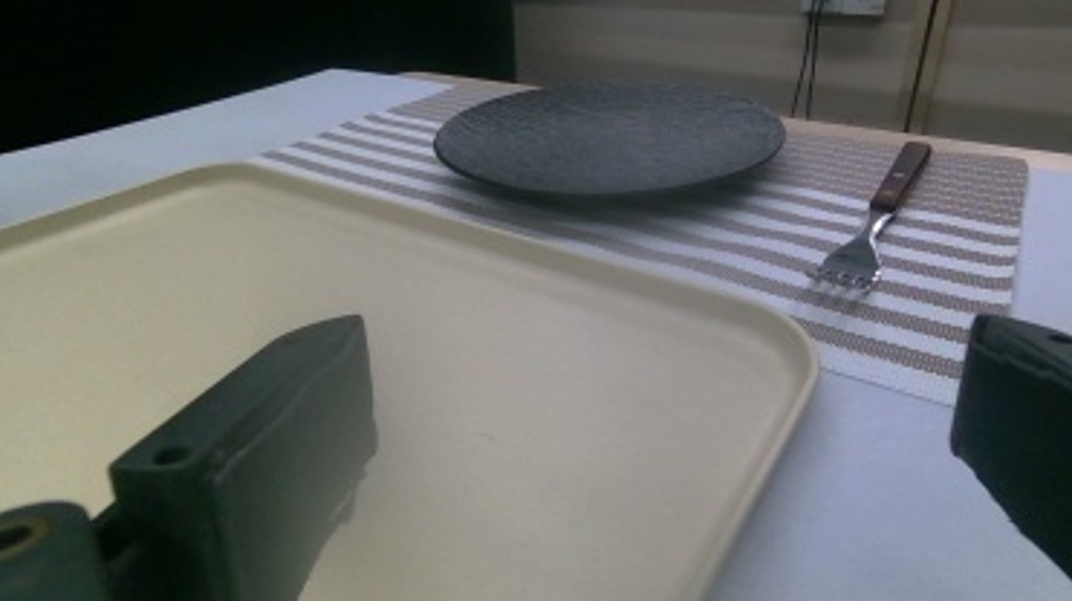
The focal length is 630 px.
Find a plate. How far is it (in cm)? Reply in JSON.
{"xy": [582, 140], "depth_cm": 40.6}
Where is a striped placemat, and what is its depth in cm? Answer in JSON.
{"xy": [735, 235], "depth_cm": 30.0}
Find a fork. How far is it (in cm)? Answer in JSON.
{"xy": [850, 270], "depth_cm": 26.8}
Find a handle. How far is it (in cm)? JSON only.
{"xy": [914, 154], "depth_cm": 35.6}
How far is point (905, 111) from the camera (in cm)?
135.2
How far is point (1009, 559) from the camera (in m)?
0.15
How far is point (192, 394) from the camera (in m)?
0.21
